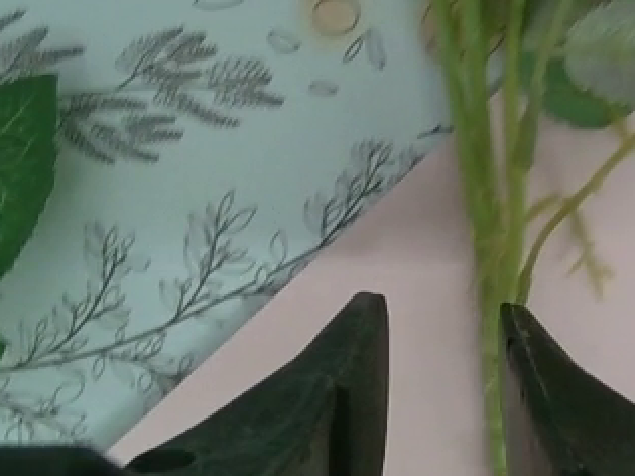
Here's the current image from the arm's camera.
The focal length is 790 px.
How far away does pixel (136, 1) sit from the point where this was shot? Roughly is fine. 162 mm
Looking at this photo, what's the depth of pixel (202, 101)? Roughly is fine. 165 mm
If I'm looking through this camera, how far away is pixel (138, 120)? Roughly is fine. 168 mm
